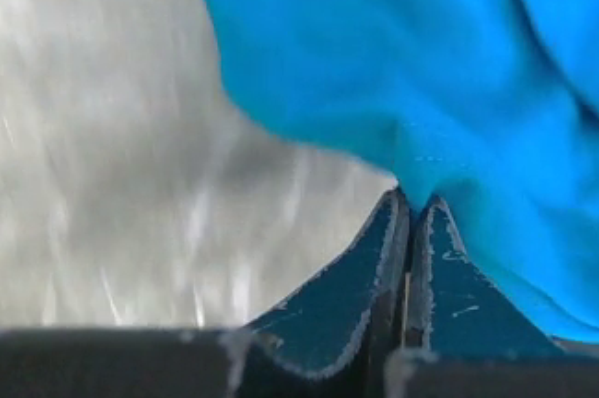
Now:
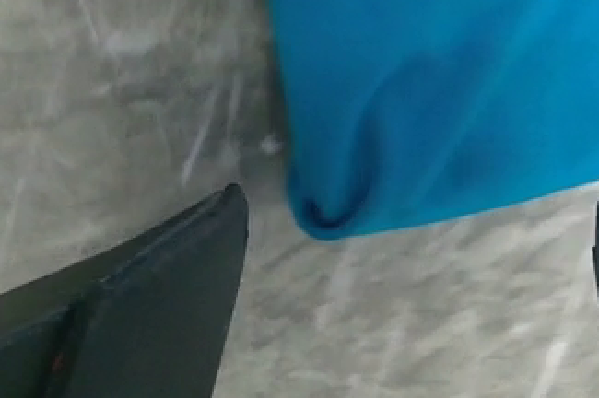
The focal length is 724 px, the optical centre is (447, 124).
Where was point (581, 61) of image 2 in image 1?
out of view
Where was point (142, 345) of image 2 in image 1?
on the gripper
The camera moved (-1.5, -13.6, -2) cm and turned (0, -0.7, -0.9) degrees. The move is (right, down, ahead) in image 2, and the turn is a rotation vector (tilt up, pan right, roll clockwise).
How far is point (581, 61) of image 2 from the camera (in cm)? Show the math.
Match in image 1: out of view, so can't triangulate
Depth by eye: about 22.7 cm
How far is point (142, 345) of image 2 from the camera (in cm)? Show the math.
Match in image 1: it moves with the camera, so can't triangulate
Depth by eye: about 9.9 cm
